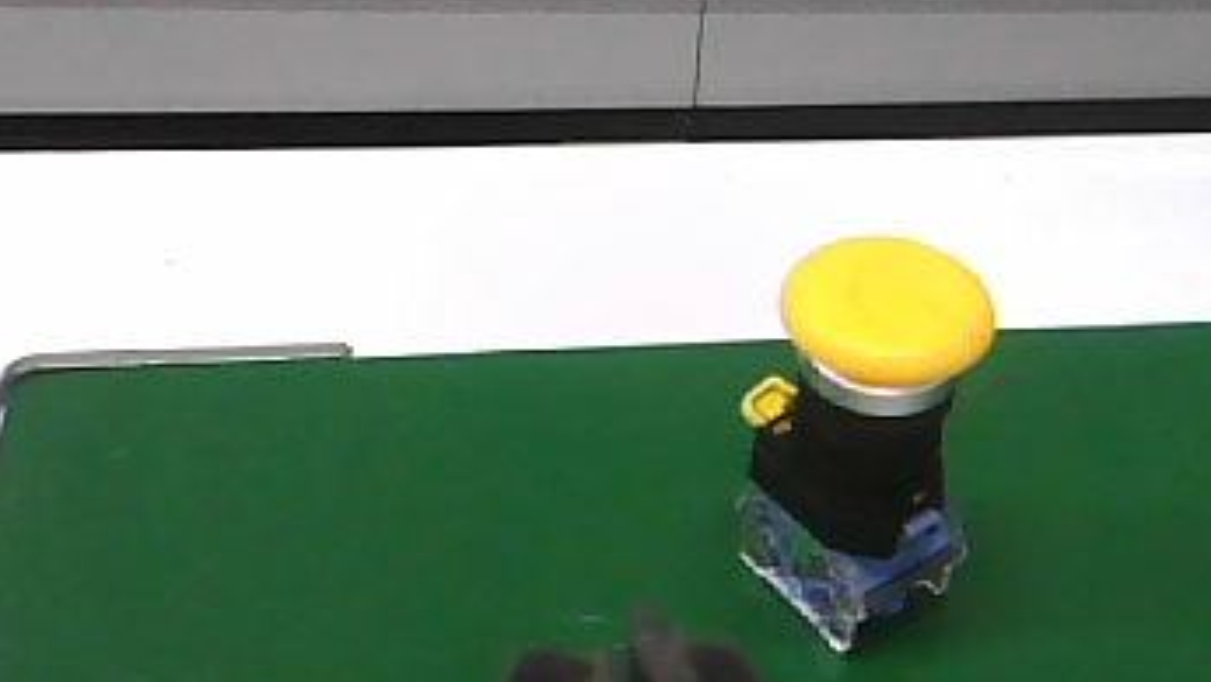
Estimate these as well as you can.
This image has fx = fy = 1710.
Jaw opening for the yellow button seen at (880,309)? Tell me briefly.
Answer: Close to 36 mm.
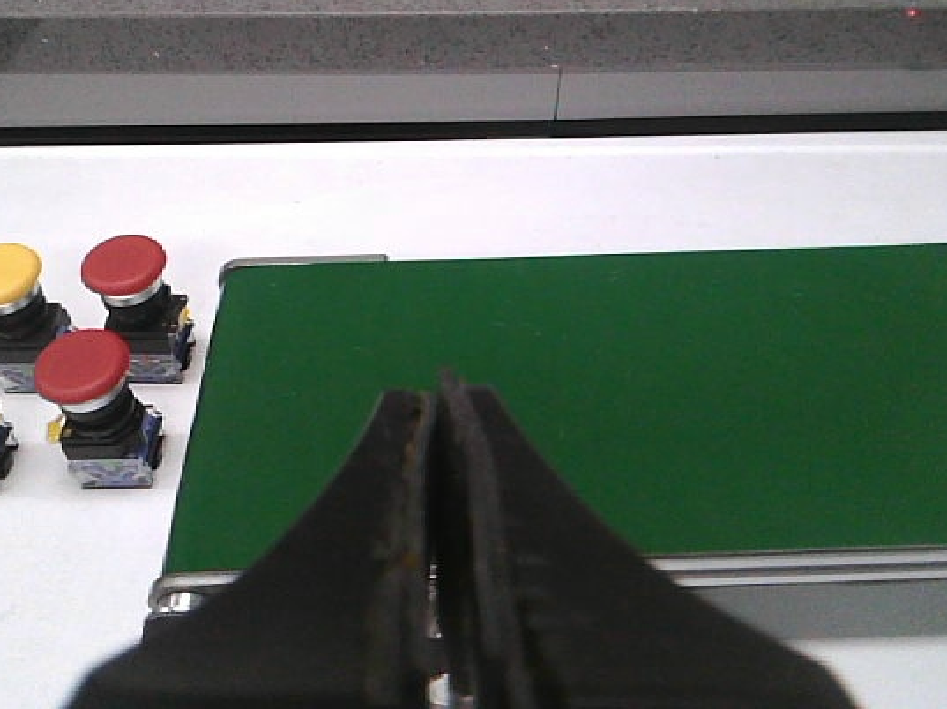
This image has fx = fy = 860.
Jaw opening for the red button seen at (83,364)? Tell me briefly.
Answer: Close to 36 mm.
